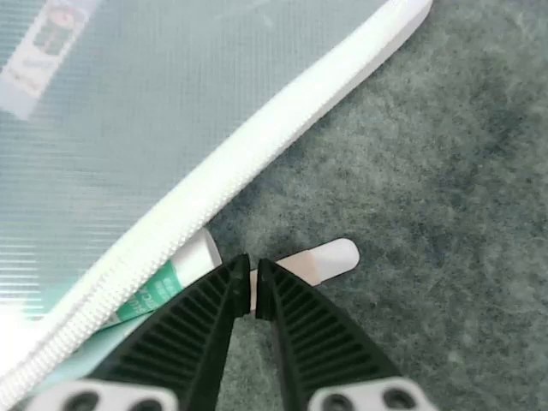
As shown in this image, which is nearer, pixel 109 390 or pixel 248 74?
pixel 109 390

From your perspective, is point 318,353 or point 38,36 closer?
point 318,353

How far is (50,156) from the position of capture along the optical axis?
0.148m

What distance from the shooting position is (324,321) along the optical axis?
0.324 feet

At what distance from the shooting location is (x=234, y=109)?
14.8 cm

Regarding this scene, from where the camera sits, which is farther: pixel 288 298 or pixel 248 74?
pixel 248 74

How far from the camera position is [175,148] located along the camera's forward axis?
0.484ft

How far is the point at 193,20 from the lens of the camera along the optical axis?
15.2 centimetres

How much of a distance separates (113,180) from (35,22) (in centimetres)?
7.2

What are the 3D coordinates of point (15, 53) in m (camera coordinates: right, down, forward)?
(-0.105, -0.060, 0.152)

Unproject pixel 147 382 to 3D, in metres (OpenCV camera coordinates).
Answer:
(-0.028, 0.037, 0.081)

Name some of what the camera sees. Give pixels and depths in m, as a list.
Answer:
- white-and-green pen (175,277): 0.132 m

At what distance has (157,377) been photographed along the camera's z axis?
83mm

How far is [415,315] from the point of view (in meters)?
0.140

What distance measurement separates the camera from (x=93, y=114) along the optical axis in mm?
149

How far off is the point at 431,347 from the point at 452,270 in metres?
0.029

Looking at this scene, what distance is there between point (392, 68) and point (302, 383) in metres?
0.117

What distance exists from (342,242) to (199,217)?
2.06 inches
